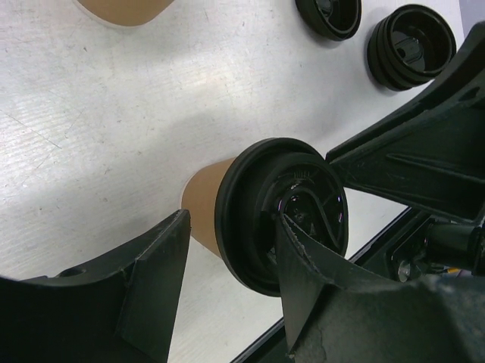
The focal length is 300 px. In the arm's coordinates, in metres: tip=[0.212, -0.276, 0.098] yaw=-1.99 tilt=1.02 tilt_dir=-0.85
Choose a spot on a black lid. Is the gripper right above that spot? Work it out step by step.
Black lid: at (264, 212)
Spot straight below the gripper: (230, 219)
Gap right in the image ~ 0.011 m
Gap up in the image ~ 0.004 m
Image right, in the arm's axes = (cos(yaw), sin(yaw)) = (cos(-1.99), sin(-1.99)) = (-0.407, -0.913)
Image up, in the arm's axes = (-sin(yaw), cos(yaw)) = (0.913, -0.407)
Move = gap right * image right + gap up * image up = 0.011 * (-0.407, -0.913) + 0.004 * (0.913, -0.407) = (-0.001, -0.012) m
Goal = tip + move = (0.212, -0.276) + (-0.001, -0.012) = (0.211, -0.288) m
Length of the move = sqrt((-0.001)**2 + (-0.012)**2) = 0.012 m
Lined up (within 0.02 m)? 0.012 < 0.02, so yes
